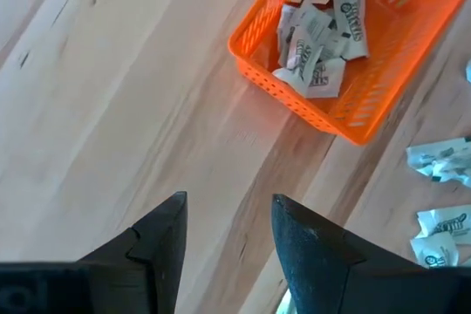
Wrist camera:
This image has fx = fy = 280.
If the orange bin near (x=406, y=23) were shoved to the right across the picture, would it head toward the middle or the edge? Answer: the edge
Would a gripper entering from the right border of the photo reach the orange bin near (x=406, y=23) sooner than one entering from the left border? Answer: yes
